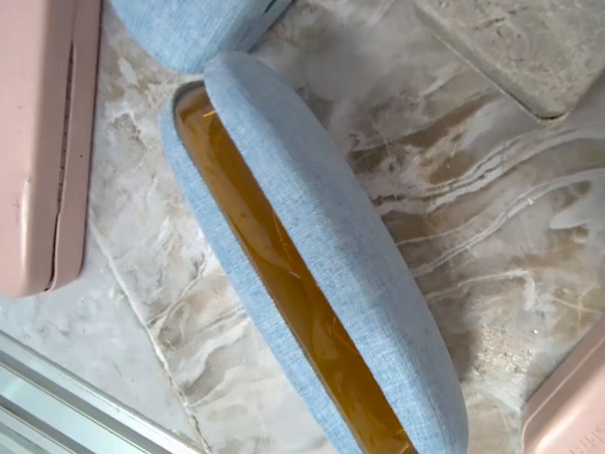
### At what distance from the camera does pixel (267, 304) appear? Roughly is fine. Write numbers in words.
Fifteen centimetres

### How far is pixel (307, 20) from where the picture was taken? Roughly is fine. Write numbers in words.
Nineteen centimetres

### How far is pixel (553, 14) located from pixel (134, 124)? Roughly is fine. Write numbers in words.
Nineteen centimetres

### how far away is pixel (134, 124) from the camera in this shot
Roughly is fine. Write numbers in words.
Twenty-four centimetres

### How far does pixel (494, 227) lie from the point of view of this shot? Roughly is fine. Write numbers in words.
Seventeen centimetres

